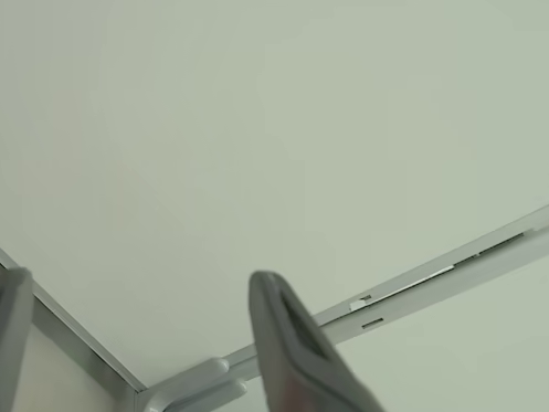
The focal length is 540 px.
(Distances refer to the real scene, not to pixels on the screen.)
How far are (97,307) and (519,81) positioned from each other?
0.65 m

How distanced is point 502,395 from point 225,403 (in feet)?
1.63

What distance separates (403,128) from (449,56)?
0.10 metres

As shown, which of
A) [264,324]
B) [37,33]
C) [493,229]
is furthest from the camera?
[493,229]

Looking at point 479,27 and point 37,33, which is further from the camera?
point 479,27

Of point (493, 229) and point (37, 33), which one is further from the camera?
point (493, 229)

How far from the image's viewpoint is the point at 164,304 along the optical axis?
845 millimetres

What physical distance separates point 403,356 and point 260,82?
21.82 inches

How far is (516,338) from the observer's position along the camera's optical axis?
39.32 inches

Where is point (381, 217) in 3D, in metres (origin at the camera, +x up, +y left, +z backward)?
(-0.017, -0.146, -0.831)

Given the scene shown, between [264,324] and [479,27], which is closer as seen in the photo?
[264,324]

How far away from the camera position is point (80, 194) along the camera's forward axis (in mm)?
719

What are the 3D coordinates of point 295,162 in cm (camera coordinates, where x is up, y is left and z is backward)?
(5.7, -2.5, -75.9)

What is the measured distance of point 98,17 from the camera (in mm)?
612

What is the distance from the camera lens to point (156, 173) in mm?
727

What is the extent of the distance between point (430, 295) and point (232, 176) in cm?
38.6

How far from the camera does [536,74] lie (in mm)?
758

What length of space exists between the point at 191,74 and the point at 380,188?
1.004ft

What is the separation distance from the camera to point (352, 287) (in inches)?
35.09

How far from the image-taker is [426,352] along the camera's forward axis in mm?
988

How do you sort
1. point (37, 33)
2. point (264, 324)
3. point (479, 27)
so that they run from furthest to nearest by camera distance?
1. point (479, 27)
2. point (37, 33)
3. point (264, 324)

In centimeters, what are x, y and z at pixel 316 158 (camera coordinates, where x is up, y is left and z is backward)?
(6.2, -5.2, -76.2)

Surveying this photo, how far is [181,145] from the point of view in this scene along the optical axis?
0.71 meters
